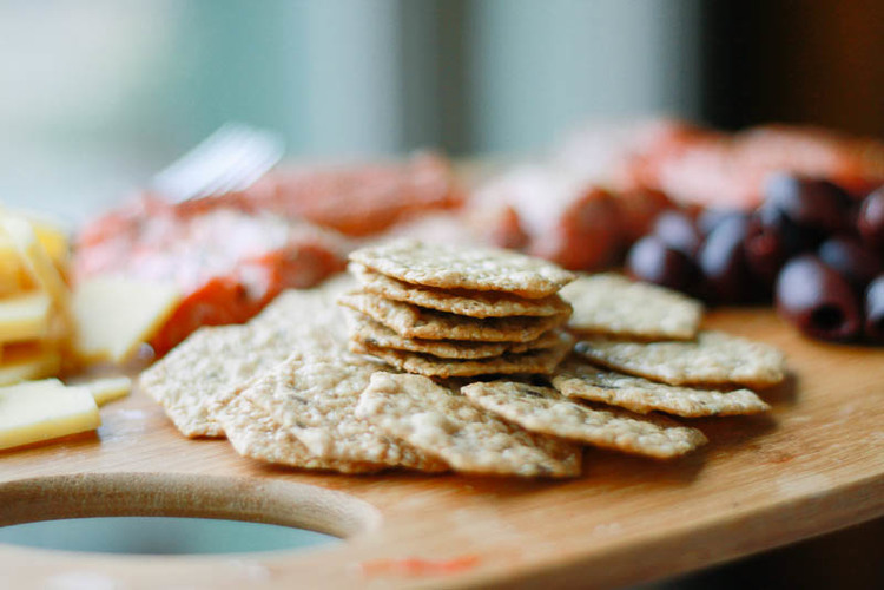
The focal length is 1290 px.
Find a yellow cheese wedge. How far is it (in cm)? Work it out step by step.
Pixel: (119, 315)
Endpoints: (76, 335), (177, 289)
Size in pixels = √((177 - 76)² + (335 - 289)²) = 111 px
Real size ≈ 2.7 cm
Depth = focal length × real size / size in pixels = 1290 × 2.7 / 111 = 31.4 cm
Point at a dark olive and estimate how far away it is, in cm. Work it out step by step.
Pixel: (810, 202)
Endpoints: (764, 184), (852, 218)
Size in pixels = √((852 - 764)² + (218 - 184)²) = 94 px
Real size ≈ 2.5 cm
Depth = focal length × real size / size in pixels = 1290 × 2.5 / 94 = 34.3 cm
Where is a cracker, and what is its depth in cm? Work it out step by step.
Pixel: (584, 419)
Endpoints: (461, 391), (704, 443)
Size in pixels = √((704 - 461)² + (443 - 391)²) = 249 px
Real size ≈ 4.9 cm
Depth = focal length × real size / size in pixels = 1290 × 4.9 / 249 = 25.4 cm
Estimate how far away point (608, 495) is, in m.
0.249
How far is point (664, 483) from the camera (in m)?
0.252
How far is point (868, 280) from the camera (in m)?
0.317
